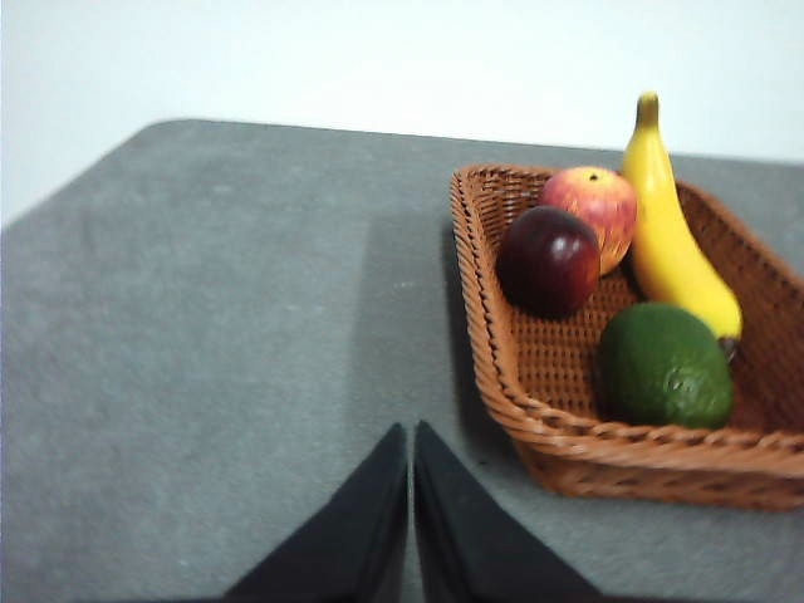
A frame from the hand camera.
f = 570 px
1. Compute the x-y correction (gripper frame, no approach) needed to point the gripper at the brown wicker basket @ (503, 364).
right by 3.6 cm, then down by 3.3 cm
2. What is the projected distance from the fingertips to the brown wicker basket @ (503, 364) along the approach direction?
about 10.2 cm
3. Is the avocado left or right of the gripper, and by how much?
right by 11.1 cm
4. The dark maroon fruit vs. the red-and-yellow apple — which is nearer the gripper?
the dark maroon fruit
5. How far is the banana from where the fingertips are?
about 31.8 cm
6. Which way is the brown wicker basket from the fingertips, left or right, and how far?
right by 3.6 cm
